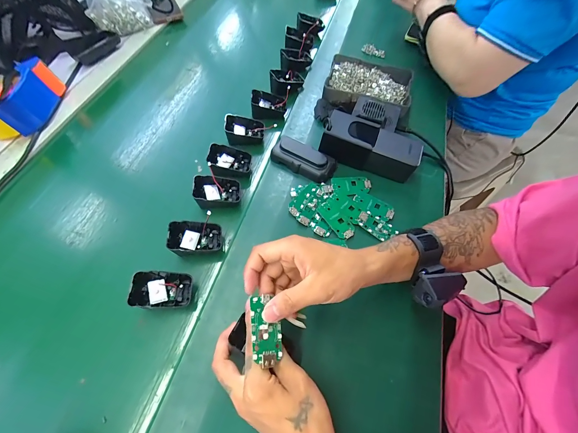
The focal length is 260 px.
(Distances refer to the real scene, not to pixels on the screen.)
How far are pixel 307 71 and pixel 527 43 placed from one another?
0.39 m

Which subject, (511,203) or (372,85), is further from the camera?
(372,85)

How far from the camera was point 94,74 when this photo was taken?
23.16 inches

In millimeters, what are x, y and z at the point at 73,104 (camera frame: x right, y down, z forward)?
(-436, -226, 535)

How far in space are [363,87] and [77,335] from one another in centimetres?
66.3

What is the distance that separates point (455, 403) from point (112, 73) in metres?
0.86

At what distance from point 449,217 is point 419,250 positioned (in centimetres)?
8.6

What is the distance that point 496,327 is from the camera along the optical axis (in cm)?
40.3

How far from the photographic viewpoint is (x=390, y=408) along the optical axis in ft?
0.96

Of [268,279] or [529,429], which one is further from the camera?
[529,429]

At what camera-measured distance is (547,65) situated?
50.5 centimetres

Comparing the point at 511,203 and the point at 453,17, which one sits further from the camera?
the point at 453,17

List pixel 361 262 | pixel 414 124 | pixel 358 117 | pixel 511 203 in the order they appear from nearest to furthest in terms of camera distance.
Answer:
pixel 361 262, pixel 511 203, pixel 358 117, pixel 414 124

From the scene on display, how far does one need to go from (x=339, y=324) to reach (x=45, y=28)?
3.056 ft

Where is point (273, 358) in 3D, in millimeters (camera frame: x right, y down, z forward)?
(-14, 133, 248)

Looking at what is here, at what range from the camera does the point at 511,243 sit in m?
0.31

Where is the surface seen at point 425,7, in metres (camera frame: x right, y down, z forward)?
(0.277, -0.426, 0.538)

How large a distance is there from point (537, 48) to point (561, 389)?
49.9cm

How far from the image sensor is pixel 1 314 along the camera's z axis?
1.290ft

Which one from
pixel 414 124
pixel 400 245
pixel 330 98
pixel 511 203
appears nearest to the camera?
pixel 400 245

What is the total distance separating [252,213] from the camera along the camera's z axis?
1.333 feet

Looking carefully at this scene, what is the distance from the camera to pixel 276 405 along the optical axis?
0.742ft

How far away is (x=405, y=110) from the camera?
0.48m
